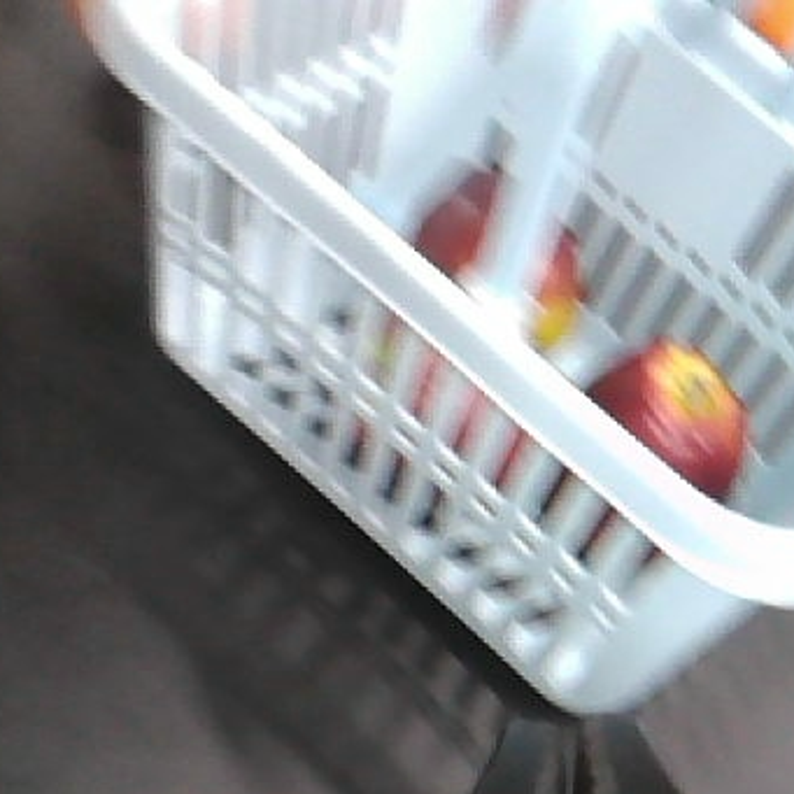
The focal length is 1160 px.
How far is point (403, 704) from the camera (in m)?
0.38
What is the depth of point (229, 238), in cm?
34.4
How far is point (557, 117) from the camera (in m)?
0.26
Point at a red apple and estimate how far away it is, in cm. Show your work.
Pixel: (669, 397)
Opposite edges: (627, 356), (741, 462)
Apparent size = sqrt((741 - 627)**2 + (462 - 356)**2) = 156 px
Actual size ~ 5.5 cm
Distance = focal length * actual size / apparent size = 1160 * 5.5 / 156 = 40.9 cm
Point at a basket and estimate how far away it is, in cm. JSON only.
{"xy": [750, 222], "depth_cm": 44.2}
